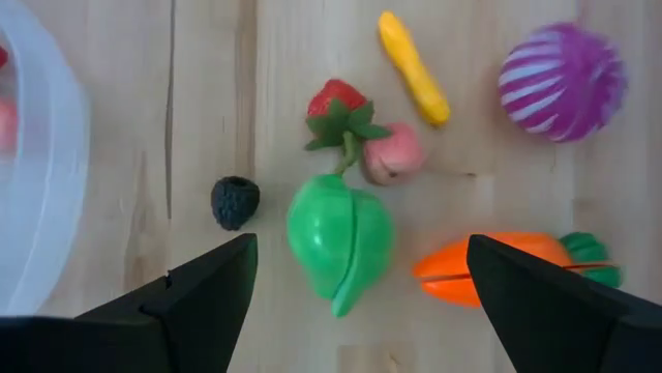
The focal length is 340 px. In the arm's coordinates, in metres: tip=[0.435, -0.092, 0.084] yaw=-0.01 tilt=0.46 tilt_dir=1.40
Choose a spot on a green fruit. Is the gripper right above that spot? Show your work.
Green fruit: pixel (339, 240)
Going straight down, the gripper lands at: (355, 244)
Offset right in the image ≈ -0.006 m
Offset up in the image ≈ 0.001 m
Image right, in the arm's axes = (cos(yaw), sin(yaw)) = (cos(-0.01), sin(-0.01)) = (1.000, -0.010)
Image up, in the arm's axes = (-sin(yaw), cos(yaw)) = (0.010, 1.000)
Move = offset right * image right + offset up * image up = -0.006 * (1.000, -0.010) + 0.001 * (0.010, 1.000) = (-0.006, 0.001) m
Goal = tip + move = (0.435, -0.092) + (-0.006, 0.001) = (0.429, -0.091) m
Distance to move = sqrt((-0.006)^2 + 0.001^2) = 0.006 m
Lined up (within 0.02 m)? 0.006 < 0.02, so yes
